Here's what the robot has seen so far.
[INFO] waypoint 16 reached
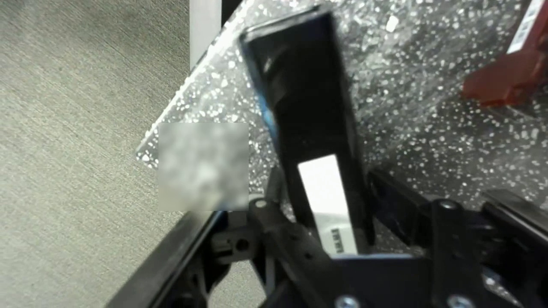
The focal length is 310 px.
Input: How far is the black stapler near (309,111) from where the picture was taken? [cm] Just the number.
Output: 12.7
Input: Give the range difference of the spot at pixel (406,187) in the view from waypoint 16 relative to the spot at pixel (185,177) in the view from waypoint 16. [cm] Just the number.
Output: -3.1
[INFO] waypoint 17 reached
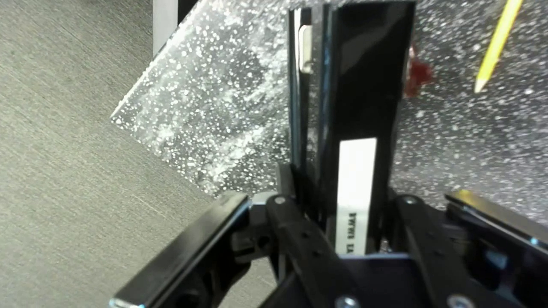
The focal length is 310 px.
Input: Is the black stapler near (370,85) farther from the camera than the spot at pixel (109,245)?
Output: Nope.
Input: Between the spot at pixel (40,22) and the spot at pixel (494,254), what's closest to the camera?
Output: spot at pixel (494,254)
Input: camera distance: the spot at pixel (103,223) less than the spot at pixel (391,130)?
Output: Nope.
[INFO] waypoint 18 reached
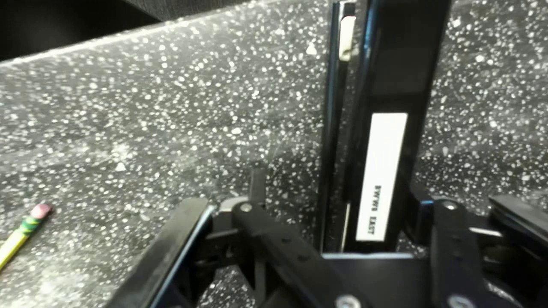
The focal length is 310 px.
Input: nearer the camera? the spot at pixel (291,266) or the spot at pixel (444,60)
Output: spot at pixel (291,266)
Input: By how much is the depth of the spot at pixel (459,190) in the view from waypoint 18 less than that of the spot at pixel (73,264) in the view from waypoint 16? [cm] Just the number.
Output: 107.1
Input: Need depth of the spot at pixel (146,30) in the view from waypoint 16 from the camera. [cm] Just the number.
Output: 96.6
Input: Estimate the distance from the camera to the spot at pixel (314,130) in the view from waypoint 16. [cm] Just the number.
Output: 13.0
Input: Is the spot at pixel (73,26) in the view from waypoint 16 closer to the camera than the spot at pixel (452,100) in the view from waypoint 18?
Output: Nope.
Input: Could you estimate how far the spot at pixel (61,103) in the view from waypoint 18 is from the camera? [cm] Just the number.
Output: 17.8
